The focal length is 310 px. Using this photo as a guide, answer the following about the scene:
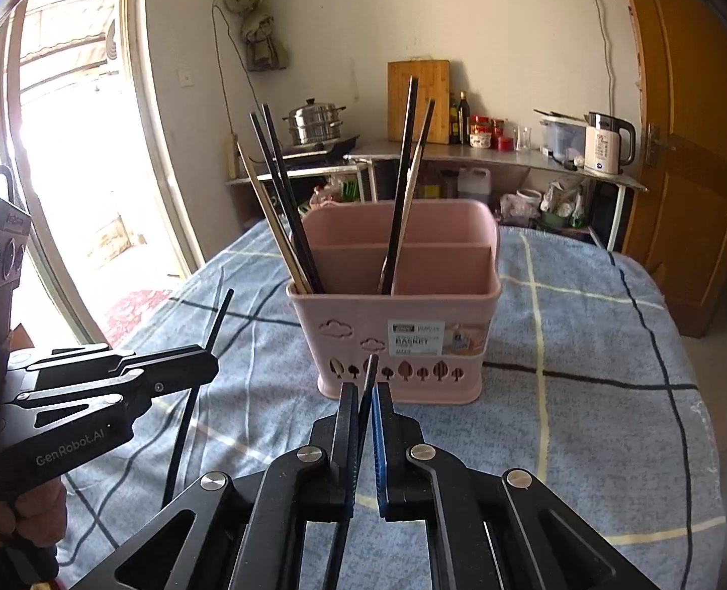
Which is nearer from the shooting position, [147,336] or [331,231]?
[331,231]

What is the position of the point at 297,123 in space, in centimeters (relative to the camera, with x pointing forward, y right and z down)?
(123.1, -29.5, -78.2)

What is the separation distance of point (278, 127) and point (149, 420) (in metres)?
1.71

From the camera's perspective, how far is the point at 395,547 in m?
0.15

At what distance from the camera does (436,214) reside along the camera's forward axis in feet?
0.80

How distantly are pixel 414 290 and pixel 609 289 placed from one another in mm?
317

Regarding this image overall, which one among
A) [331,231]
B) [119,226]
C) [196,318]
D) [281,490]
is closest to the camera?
[281,490]

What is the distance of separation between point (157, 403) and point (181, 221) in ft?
4.06

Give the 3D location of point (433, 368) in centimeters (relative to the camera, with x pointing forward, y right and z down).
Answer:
(22.7, 5.3, 5.5)

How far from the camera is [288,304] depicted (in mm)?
376

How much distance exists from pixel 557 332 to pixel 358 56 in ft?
5.22

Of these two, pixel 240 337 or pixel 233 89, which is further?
pixel 233 89

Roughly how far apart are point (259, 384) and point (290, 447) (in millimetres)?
76

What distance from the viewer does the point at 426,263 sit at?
0.22 meters

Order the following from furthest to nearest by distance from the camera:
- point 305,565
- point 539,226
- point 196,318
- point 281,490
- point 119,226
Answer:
point 119,226, point 539,226, point 196,318, point 305,565, point 281,490

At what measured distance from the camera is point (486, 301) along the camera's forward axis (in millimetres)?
182

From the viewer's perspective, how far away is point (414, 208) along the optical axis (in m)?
0.25

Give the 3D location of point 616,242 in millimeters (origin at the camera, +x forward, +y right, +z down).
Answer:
(916, 1006, -231)

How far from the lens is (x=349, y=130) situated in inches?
58.31

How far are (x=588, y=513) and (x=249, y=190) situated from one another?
1684 millimetres

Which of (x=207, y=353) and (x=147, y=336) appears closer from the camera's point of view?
(x=207, y=353)

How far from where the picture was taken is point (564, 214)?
117.6 cm

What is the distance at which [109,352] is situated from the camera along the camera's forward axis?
128mm
